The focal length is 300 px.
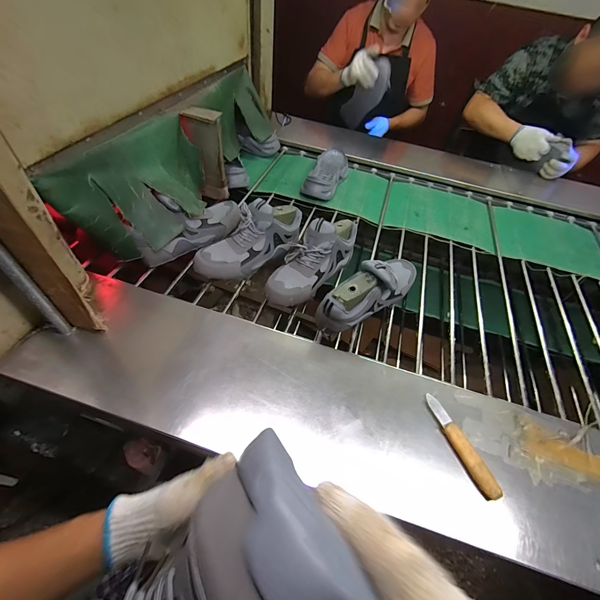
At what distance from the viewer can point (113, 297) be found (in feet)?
2.007

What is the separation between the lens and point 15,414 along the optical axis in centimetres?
61.8

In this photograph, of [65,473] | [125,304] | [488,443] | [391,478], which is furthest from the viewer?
[65,473]

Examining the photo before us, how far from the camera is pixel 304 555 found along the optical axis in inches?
4.12

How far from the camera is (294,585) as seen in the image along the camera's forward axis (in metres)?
0.100

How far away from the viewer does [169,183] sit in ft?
2.219

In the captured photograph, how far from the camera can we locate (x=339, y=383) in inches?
21.02

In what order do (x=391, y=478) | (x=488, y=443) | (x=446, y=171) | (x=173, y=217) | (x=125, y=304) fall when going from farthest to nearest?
(x=446, y=171)
(x=173, y=217)
(x=125, y=304)
(x=488, y=443)
(x=391, y=478)

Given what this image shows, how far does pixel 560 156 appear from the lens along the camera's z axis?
1.067 meters

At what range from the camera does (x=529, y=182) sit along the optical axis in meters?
1.175

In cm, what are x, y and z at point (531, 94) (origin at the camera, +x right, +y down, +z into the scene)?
(90.9, -80.8, 117.1)

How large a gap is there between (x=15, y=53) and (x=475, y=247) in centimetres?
103.3

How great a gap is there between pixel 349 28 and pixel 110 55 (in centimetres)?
109.8

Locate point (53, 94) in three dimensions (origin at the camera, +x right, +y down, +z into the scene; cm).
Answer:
(-37.6, -31.3, 45.6)

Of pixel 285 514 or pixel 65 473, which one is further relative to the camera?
pixel 65 473

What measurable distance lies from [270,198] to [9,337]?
2.305 feet

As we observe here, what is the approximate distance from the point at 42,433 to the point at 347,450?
61.4 centimetres

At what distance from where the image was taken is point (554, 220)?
3.307 feet

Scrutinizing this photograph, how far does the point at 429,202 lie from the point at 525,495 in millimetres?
832

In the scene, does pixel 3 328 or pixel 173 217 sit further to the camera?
pixel 173 217

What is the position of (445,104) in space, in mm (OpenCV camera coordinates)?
(1009, -1356, 2069)

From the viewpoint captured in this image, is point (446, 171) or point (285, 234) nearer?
point (285, 234)

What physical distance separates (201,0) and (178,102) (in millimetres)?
229
